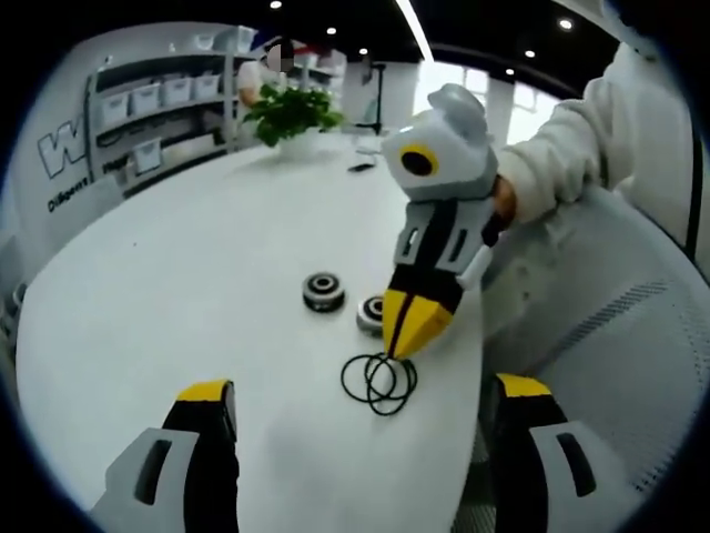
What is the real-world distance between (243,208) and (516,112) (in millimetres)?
5540

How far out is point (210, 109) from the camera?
184.0 centimetres

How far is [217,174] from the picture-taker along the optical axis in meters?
0.68

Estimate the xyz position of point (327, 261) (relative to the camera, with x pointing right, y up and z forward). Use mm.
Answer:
(-40, 14, 295)

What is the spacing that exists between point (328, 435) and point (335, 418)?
0.01 meters

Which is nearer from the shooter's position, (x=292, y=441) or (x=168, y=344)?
(x=292, y=441)

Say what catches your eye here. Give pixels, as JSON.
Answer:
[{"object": "rings", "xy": [412, 381]}]

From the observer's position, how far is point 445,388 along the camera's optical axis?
16.8 cm

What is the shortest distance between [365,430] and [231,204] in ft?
1.59

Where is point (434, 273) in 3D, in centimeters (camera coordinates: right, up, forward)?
(5.2, -0.1, 15.8)

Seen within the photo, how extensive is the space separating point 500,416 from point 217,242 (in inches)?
15.35

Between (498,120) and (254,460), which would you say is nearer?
(254,460)

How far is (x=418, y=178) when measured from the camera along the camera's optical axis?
0.16 meters

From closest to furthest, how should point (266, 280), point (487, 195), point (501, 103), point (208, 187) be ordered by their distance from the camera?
point (487, 195) < point (266, 280) < point (208, 187) < point (501, 103)

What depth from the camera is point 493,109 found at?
11.352 ft

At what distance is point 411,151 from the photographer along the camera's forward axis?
0.463ft

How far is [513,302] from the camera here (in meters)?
0.25

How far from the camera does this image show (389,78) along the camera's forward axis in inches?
150.76
